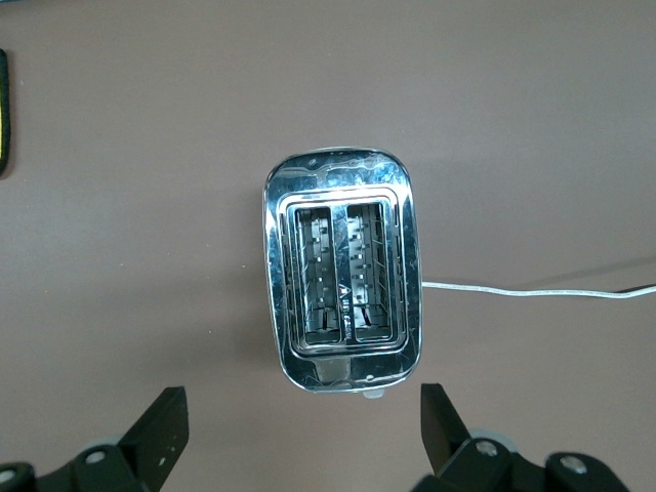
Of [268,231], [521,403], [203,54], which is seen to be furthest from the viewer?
[521,403]

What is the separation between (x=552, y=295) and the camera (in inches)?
22.79

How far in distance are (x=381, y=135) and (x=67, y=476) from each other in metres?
0.529

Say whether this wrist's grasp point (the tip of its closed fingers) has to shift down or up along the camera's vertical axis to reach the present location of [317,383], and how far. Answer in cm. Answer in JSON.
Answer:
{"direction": "down", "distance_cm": 7.8}

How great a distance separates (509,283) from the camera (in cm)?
57.7

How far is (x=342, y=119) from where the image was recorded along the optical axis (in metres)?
0.561

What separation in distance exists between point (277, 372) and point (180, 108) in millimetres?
406

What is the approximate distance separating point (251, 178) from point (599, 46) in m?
0.526

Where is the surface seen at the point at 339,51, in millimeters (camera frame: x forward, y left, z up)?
(554, -13, 275)

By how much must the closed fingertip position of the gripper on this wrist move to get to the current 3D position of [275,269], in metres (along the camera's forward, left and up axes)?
(0.231, 0.044, 0.038)

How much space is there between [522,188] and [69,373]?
2.348ft

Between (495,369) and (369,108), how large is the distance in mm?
424

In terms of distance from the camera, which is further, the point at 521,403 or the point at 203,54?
the point at 521,403

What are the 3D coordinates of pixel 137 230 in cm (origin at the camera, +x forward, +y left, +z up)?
(56.8, 27.7, 2.5)

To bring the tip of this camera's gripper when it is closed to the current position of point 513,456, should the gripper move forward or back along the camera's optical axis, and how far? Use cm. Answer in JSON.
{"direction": "back", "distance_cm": 6.3}

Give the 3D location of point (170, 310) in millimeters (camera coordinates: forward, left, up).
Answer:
(577, 233, -91)

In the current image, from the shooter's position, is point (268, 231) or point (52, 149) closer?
point (268, 231)

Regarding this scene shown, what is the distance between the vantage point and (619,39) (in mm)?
554

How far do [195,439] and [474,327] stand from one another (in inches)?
17.65

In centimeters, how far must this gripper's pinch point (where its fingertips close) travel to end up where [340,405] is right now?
46.1

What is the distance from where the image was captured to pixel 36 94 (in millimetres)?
556

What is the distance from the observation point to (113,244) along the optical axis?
1.865 ft

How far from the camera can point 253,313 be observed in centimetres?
58.0

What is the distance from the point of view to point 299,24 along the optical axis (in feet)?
1.810

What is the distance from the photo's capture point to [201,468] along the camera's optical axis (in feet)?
1.954

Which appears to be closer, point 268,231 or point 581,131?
point 268,231

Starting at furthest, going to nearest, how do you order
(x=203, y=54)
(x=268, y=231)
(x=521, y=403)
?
1. (x=521, y=403)
2. (x=203, y=54)
3. (x=268, y=231)
